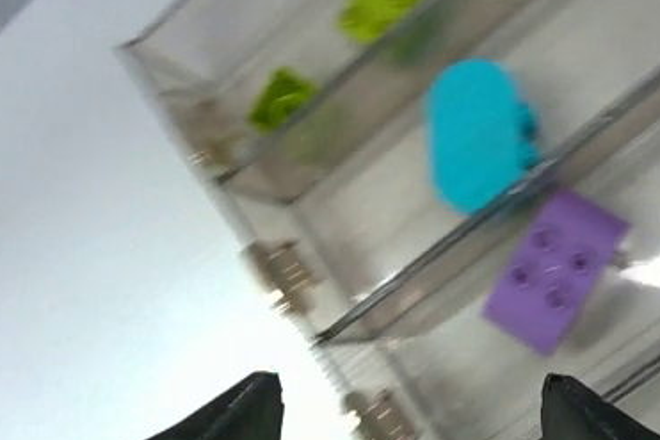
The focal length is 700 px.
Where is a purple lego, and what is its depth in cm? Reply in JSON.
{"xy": [563, 257], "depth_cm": 26.5}
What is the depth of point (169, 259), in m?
0.364
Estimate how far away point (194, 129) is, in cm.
30.3
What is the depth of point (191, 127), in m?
0.302
